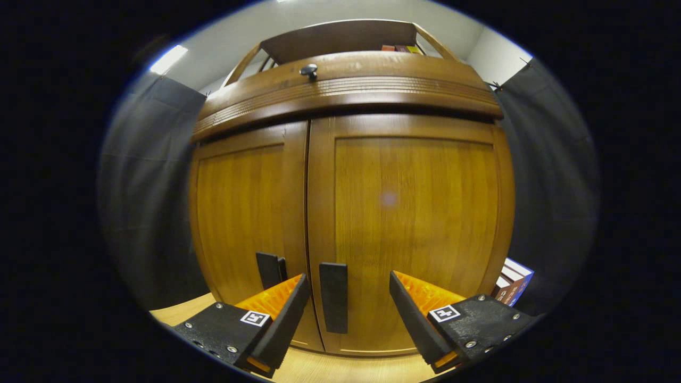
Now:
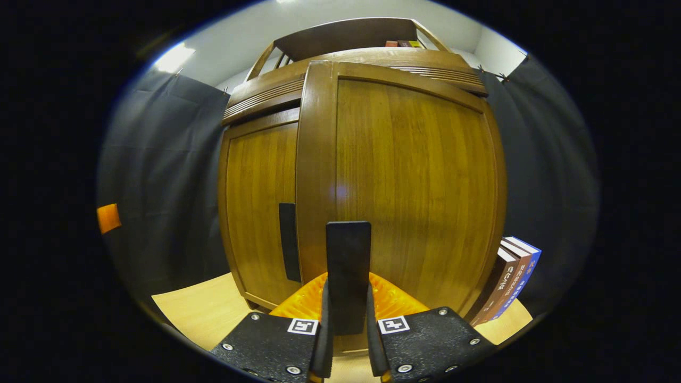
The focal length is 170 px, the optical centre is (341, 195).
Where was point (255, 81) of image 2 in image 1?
[234, 87]
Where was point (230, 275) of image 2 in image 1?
[210, 295]
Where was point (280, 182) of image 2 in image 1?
[254, 219]
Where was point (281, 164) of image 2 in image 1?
[254, 197]
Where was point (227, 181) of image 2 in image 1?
[198, 209]
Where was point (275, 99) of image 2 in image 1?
[248, 113]
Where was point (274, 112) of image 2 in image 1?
[247, 129]
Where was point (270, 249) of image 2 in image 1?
[251, 288]
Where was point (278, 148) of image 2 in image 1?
[250, 176]
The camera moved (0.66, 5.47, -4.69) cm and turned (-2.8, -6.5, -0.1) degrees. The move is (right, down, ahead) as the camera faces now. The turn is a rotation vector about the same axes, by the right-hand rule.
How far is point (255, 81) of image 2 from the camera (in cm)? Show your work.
Same point in image 1: (234, 87)
Lens distortion: too large to triangulate
Depth by eye: about 29.6 cm
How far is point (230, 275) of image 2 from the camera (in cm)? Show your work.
Same point in image 1: (210, 295)
Lens distortion: too large to triangulate
Depth by eye: about 59.7 cm
